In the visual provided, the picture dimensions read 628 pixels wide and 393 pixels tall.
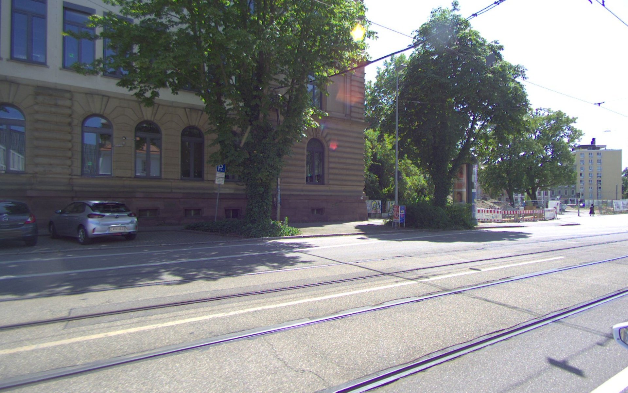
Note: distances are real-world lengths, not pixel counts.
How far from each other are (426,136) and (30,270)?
17.7 metres

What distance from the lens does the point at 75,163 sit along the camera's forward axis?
50.4 ft

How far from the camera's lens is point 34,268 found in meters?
7.42

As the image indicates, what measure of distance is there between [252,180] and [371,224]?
9.30 meters

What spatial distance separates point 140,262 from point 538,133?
7898cm

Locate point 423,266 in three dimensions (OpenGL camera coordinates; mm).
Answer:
(2555, -1546, -7700)

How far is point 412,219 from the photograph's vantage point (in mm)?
19545

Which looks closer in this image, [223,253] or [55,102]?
[223,253]

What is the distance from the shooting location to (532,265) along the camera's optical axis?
7721 millimetres

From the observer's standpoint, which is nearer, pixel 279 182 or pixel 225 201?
pixel 225 201

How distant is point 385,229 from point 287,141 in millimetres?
6723

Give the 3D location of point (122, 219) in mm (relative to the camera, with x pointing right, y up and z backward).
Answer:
(-6895, -702, -11455)

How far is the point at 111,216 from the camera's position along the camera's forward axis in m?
11.1

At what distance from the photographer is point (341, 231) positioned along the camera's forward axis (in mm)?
15833

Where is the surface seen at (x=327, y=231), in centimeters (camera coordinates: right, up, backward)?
(53, -152, -1550)

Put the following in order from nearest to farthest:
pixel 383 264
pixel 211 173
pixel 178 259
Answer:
pixel 383 264 → pixel 178 259 → pixel 211 173

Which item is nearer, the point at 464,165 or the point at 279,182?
the point at 279,182

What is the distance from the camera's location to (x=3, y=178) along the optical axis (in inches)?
553

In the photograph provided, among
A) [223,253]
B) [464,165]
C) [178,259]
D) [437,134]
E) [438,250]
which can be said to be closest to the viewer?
[178,259]

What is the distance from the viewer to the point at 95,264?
8.00 metres

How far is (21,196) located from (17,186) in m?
0.48

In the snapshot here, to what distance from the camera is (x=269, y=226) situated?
13.7m

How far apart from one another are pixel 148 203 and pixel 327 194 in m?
11.0
